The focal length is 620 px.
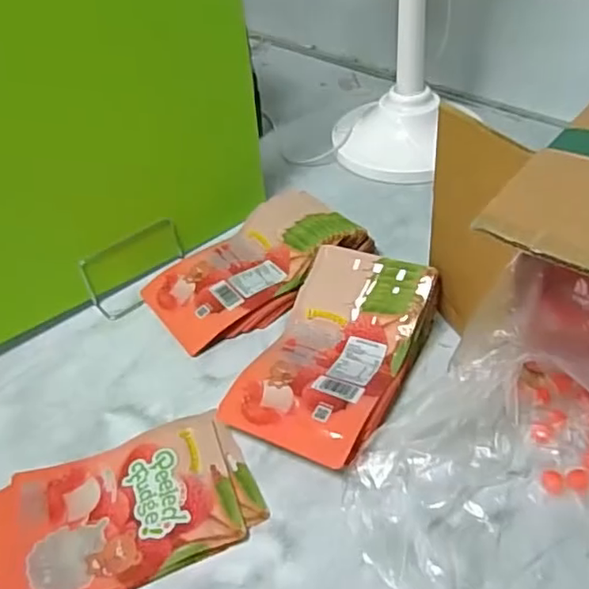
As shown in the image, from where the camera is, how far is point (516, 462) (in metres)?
0.63

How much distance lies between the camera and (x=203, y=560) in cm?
58.3

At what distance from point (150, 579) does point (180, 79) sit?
0.62 metres

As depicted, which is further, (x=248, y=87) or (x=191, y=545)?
(x=248, y=87)

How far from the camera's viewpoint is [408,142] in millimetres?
1076

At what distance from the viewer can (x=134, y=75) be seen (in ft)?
2.69

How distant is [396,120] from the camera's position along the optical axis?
1.07m

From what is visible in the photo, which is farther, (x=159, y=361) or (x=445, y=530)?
(x=159, y=361)

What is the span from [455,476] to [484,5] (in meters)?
0.88

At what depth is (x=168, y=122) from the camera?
862 mm

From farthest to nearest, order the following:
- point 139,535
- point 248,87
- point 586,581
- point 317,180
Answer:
point 317,180 → point 248,87 → point 139,535 → point 586,581

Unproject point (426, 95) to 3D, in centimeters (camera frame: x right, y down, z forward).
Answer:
(22.6, -34.1, 106.0)

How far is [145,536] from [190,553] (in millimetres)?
52

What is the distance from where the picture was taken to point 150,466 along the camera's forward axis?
0.66 meters

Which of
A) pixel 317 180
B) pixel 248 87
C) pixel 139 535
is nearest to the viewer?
pixel 139 535

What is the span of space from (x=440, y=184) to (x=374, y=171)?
423 mm

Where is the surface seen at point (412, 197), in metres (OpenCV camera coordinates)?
(0.190, -0.155, 0.992)

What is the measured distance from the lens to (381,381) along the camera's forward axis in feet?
2.23

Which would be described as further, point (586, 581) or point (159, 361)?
point (159, 361)

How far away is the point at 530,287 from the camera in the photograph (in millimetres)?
631

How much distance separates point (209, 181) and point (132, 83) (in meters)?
0.17

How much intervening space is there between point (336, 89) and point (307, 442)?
93.4cm

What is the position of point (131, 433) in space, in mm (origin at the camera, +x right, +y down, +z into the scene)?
(-185, 158, 703)
